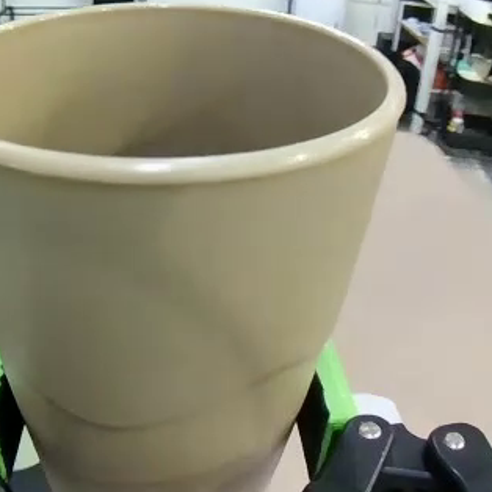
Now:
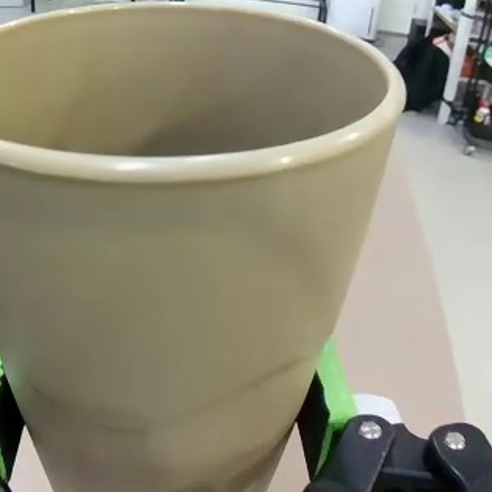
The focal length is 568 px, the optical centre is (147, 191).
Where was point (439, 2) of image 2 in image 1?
[405, 16]
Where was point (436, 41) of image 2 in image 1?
[404, 54]
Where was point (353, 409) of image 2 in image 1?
on the gripper
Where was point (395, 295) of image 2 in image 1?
out of view
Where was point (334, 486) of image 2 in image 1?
on the gripper
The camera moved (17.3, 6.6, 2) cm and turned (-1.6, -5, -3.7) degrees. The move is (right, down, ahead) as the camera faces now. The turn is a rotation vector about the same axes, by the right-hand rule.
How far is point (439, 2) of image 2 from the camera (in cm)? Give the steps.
Same point in image 1: (405, 16)
Lens distortion: too large to triangulate
Depth by eye ≈ 268.3 cm
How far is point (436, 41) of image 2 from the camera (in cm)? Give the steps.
Same point in image 1: (404, 54)
Lens distortion: too large to triangulate
Depth by eye ≈ 256.1 cm
